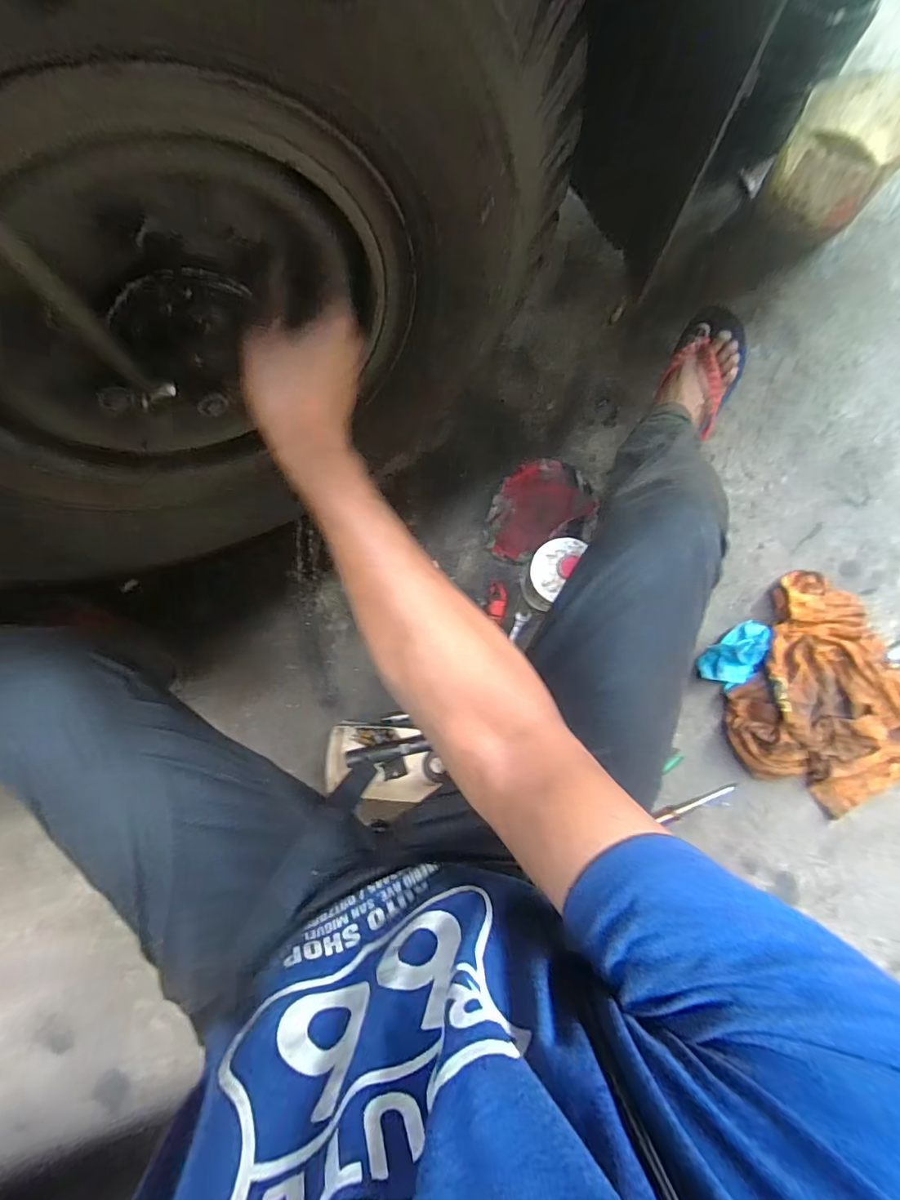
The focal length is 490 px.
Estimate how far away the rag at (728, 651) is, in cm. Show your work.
Endpoints: (703, 681), (769, 626)
Actual span ≈ 13.1 cm
Span in the image = √((769 − 703)² + (681 − 626)²) = 86 px
Depth = focal length × actual span ÷ span in the image = 490 × 13.1 ÷ 86 = 74.6 cm
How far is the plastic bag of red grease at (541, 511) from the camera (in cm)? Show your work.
Endpoints: (490, 552), (589, 484)
Actual span ≈ 20.0 cm
Span in the image = √((589 − 490)² + (552 − 484)²) = 120 px
Depth = focal length × actual span ÷ span in the image = 490 × 20.0 ÷ 120 = 81.7 cm
